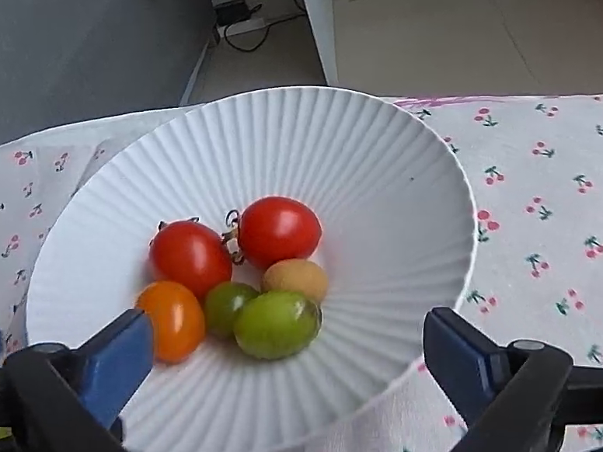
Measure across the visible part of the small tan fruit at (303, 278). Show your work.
Real span: about 2.7 cm
Opposite edges: (267, 270), (328, 285)
Apparent span = sqrt((328 - 267)^2 + (285 - 270)^2) = 63 px
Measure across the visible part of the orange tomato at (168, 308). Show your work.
Real span: about 3.5 cm
Opposite edges: (158, 281), (188, 357)
Apparent span = sqrt((188 - 158)^2 + (357 - 281)^2) = 82 px
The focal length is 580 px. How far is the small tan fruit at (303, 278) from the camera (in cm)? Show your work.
Depth = focal length * real span / apparent span = 580 * 2.7 / 63 = 24.9 cm
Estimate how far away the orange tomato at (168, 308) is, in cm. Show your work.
Depth = focal length * real span / apparent span = 580 * 3.5 / 82 = 24.8 cm
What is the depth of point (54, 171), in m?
0.409
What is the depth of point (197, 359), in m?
0.244
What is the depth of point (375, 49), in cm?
104.6
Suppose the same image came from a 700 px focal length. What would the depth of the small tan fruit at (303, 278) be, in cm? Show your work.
Depth = focal length * real span / apparent span = 700 * 2.7 / 63 = 30.0 cm
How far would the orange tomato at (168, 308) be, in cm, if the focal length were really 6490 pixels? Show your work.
Depth = focal length * real span / apparent span = 6490 * 3.5 / 82 = 277.0 cm
